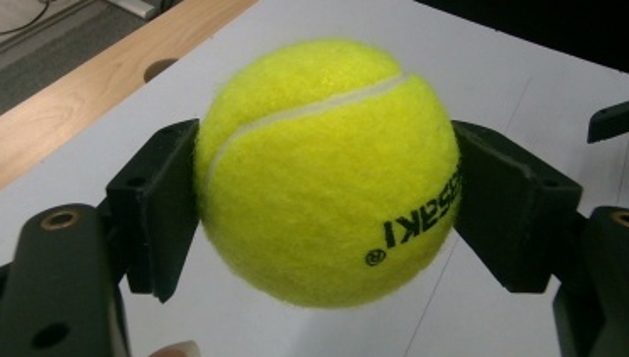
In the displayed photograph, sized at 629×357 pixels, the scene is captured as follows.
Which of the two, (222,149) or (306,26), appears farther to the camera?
(306,26)

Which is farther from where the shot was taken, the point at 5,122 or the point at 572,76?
the point at 572,76

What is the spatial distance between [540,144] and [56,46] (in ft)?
5.623

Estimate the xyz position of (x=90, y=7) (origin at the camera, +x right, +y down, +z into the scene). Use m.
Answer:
(-0.997, -0.760, 1.576)

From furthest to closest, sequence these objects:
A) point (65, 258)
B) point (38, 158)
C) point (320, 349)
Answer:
point (38, 158), point (320, 349), point (65, 258)

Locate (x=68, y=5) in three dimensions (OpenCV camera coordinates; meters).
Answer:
(-1.093, -0.767, 1.570)

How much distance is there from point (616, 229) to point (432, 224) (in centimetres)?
3.3

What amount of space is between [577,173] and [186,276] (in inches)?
12.40

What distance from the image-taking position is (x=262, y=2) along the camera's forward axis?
0.426 m

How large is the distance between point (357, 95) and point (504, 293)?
222 mm

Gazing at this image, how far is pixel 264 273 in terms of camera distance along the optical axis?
0.088m

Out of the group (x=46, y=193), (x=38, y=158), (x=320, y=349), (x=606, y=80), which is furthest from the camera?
(x=606, y=80)

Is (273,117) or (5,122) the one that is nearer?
(273,117)

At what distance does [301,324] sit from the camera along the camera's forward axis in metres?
0.224

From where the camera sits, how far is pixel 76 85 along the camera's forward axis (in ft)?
1.192

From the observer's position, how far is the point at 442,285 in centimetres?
24.5

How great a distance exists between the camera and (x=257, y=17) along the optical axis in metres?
0.408

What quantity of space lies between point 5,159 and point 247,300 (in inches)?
10.10

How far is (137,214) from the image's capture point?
0.242 feet

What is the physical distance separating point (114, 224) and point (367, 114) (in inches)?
2.32

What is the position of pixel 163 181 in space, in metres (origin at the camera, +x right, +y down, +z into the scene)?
(-0.034, 0.001, 0.080)

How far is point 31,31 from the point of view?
4.772ft

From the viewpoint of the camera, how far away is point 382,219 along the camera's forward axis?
8.0 centimetres
